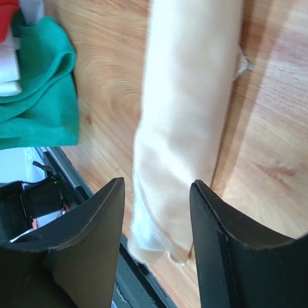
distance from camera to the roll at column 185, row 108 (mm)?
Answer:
163 mm.
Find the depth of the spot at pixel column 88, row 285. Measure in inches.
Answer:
3.0 in.
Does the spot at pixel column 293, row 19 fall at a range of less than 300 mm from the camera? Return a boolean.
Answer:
True
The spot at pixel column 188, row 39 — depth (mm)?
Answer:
144 mm.
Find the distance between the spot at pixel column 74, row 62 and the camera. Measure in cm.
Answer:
35.2 cm.
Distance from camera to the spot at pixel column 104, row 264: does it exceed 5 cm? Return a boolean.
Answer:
True
